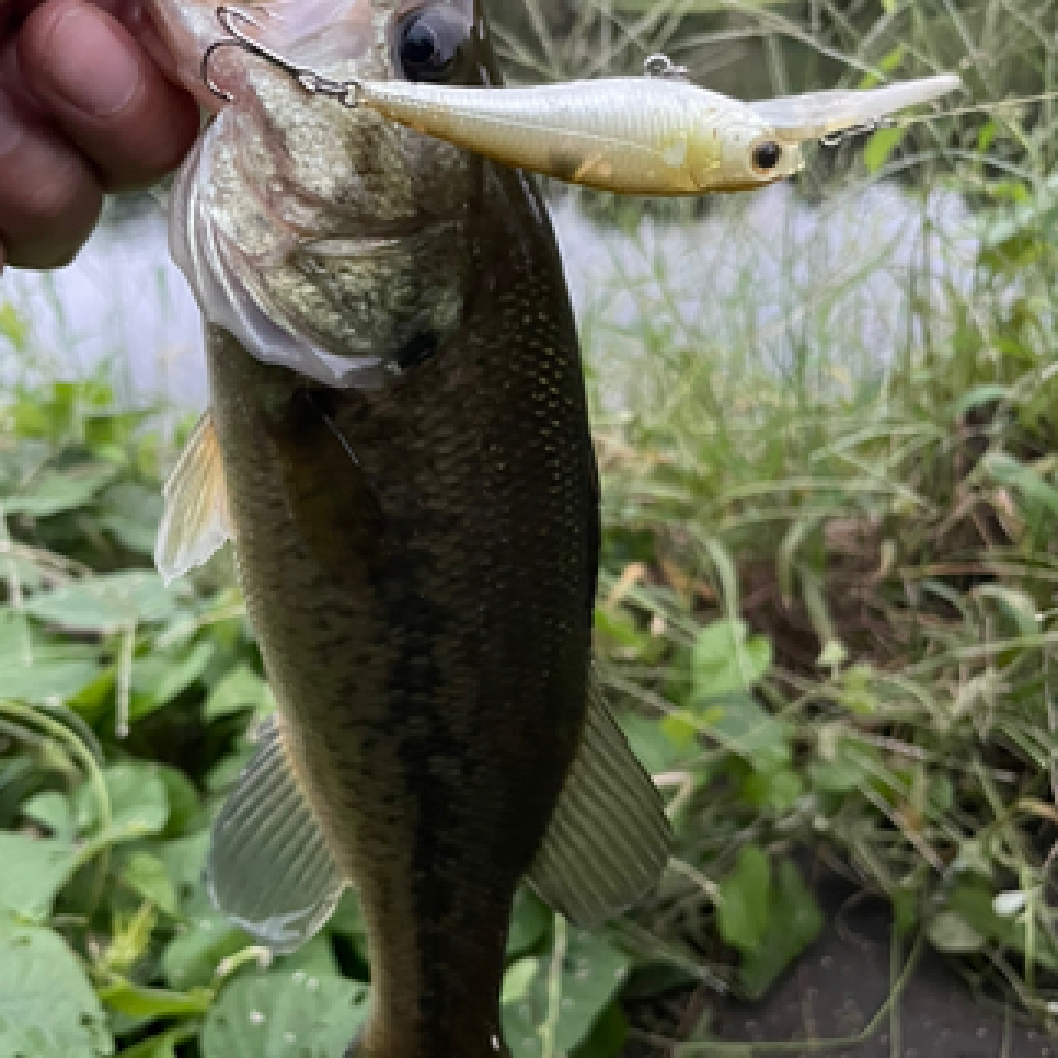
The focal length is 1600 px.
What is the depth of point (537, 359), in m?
0.35
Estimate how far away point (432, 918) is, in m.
0.41
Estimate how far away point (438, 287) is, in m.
0.35
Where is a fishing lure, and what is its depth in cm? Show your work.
Position in the image: (612, 119)
Endpoints: (205, 80), (947, 93)
Size in the image = sqrt((947 - 205)**2 + (93 - 80)**2) = 742 px
True size ~ 12.3 cm
Distance = focal length * true size / size in the image = 1600 * 12.3 / 742 = 26.5 cm
